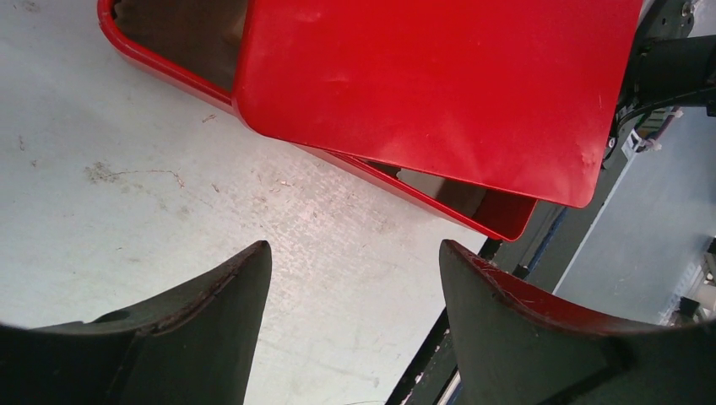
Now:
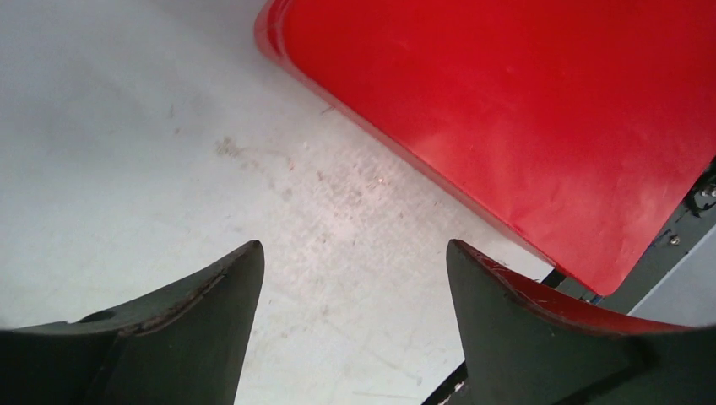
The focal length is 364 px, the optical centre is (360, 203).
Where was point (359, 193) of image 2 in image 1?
[263, 199]
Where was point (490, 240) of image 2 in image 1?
[414, 223]
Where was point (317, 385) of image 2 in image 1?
out of view
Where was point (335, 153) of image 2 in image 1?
[227, 162]
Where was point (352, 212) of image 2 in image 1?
[260, 220]
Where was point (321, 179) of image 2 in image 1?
[218, 191]
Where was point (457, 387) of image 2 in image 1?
[417, 379]
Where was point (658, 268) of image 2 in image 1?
[581, 223]
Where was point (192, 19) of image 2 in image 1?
[24, 39]
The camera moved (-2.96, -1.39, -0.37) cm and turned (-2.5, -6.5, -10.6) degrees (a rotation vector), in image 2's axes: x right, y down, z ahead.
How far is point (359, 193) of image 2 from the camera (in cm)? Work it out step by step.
In image 1: (263, 199)
Lens distortion: small
Without the rotation = (263, 199) rotated by (2.5, 6.5, 10.6) degrees = (309, 170)
Shift in x = 309 − 359 = -50 px
Pixels from centre = 309 − 360 = -51 px
Depth = (focal length × move right − pixels from centre × move ahead) / shift = (364 × (-2.96) − (-51) × (-0.37)) / (-50) = (-1077.44 − 18.87) / (-50) = -1096.31 / (-50) = 21.9 cm
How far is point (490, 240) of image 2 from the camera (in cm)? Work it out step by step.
In image 1: (414, 223)
Lens distortion: small
Without the rotation = (414, 223) rotated by (2.5, 6.5, 10.6) degrees = (453, 221)
Shift in x = 453 − 490 = -37 px
Pixels from centre = 453 − 360 = 93 px
Depth = (focal length × move right − pixels from centre × move ahead) / shift = (364 × (-2.96) − 93 × (-0.37)) / (-37) = (-1077.44 − (-34.41)) / (-37) = -1043.03 / (-37) = 28.2 cm
